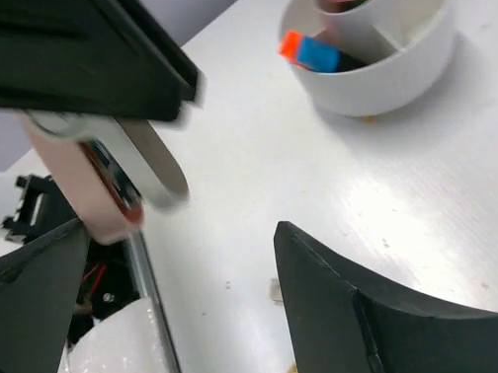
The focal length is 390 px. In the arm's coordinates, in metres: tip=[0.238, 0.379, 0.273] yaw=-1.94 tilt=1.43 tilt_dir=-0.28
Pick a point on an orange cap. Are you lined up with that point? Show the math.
Orange cap: at (289, 48)
Spot straight below the gripper: (180, 229)
Error right in the image ≈ 0.020 m
Error up in the image ≈ 0.220 m
Image right, in the arm's axes = (cos(yaw), sin(yaw)) = (cos(-1.94), sin(-1.94)) = (-0.361, -0.933)
Image up, in the arm's axes = (-sin(yaw), cos(yaw)) = (0.933, -0.361)
Move = error right × image right + error up × image up = 0.020 × (-0.361, -0.933) + 0.220 × (0.933, -0.361) = (0.198, -0.098) m
Goal = tip + move = (0.238, 0.379) + (0.198, -0.098) = (0.436, 0.281) m
Length of the move = √(0.198² + (-0.098)²) = 0.221 m
Lined up (within 0.02 m)? 0.221 ≥ 0.02, so no
